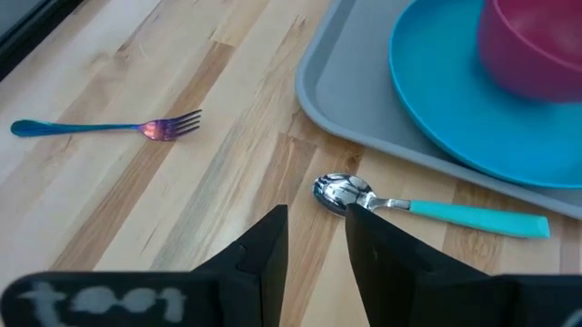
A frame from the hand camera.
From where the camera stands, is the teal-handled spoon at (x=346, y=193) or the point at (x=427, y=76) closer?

the teal-handled spoon at (x=346, y=193)

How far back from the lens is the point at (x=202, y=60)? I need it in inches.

~13.3 in

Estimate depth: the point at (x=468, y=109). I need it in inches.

~11.6 in

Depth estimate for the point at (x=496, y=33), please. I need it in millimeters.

~241 mm

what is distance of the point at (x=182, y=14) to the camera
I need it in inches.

~14.5 in

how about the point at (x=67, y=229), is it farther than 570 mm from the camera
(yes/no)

no

